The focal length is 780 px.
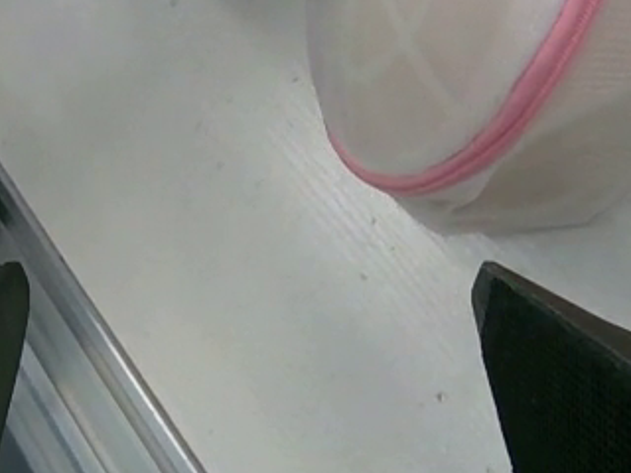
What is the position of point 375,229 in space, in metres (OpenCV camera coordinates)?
(0.025, -0.003, 0.335)

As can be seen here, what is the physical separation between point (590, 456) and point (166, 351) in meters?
0.30

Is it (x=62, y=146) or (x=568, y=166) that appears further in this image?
(x=62, y=146)

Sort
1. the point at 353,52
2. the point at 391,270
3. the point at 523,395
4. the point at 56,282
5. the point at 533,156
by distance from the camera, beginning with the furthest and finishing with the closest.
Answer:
1. the point at 56,282
2. the point at 391,270
3. the point at 353,52
4. the point at 533,156
5. the point at 523,395

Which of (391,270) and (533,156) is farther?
(391,270)

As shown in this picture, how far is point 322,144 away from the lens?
0.35 m

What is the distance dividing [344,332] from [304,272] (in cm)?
3.1

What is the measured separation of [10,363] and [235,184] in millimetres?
239

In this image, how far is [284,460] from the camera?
0.35 meters

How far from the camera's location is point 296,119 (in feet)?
1.16

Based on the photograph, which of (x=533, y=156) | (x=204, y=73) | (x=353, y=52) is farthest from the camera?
(x=204, y=73)

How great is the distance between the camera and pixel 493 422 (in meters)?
0.31

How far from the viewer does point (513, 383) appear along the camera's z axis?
0.13m

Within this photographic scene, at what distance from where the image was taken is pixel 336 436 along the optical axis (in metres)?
0.34

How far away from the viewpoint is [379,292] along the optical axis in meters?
0.33

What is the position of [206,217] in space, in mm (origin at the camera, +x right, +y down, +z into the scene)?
(-54, -9, 376)

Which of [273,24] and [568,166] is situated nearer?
[568,166]

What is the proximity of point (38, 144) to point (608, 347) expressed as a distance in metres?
0.39

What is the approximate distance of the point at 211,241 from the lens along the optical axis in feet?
1.23

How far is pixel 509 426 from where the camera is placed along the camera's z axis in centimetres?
13.7

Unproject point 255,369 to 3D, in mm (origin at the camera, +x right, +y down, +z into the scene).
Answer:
(-28, 60, 362)

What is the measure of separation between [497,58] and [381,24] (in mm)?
45

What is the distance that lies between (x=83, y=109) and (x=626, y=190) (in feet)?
0.93
